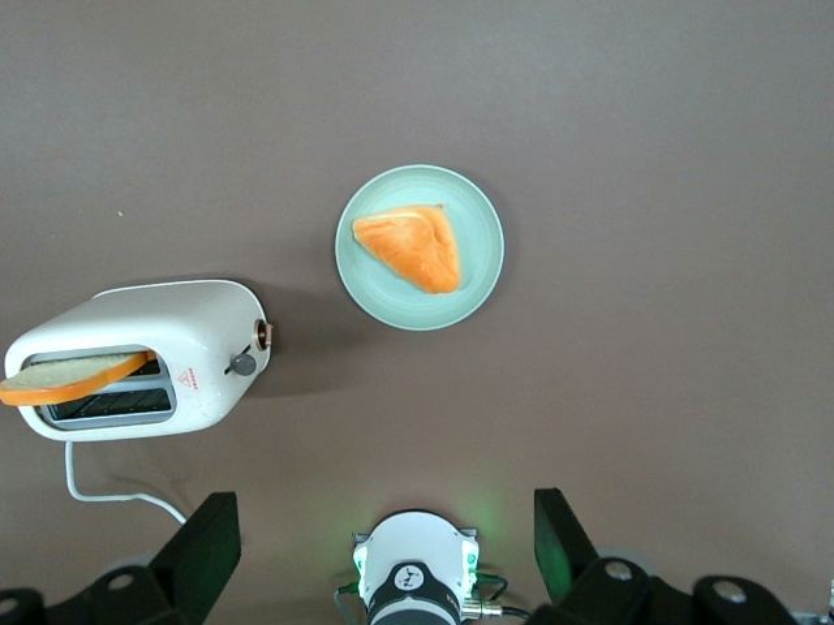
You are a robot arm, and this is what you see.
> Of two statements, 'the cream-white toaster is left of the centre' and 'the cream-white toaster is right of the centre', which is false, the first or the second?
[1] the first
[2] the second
2
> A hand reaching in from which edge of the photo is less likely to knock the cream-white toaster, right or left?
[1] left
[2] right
2
